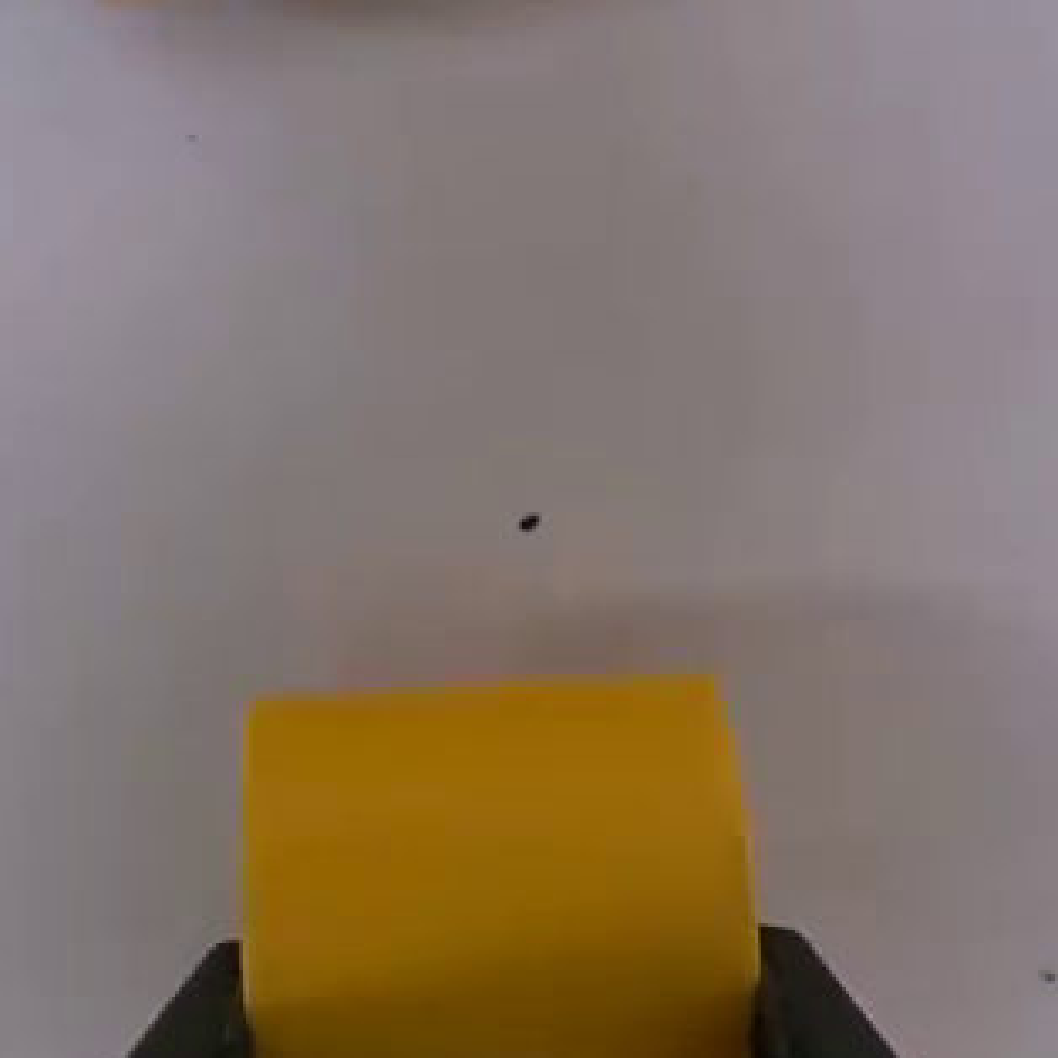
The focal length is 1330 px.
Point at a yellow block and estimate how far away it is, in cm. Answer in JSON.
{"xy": [503, 951], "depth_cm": 8.0}
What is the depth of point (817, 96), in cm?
9.7
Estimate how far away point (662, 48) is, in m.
0.095
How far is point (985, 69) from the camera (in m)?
0.097
